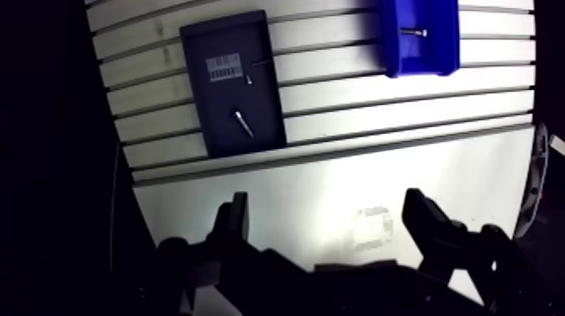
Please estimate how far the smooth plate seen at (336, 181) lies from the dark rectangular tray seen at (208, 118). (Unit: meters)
Roughly 0.236 m

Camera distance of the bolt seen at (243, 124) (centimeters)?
Roughly 49.5 cm

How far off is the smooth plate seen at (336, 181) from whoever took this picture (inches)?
Roughly 21.2 in

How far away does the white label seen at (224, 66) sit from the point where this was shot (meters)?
Roughly 0.467 m

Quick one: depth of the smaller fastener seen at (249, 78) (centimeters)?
Roughly 47.2 cm

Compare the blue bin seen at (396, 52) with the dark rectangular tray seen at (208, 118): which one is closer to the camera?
The blue bin

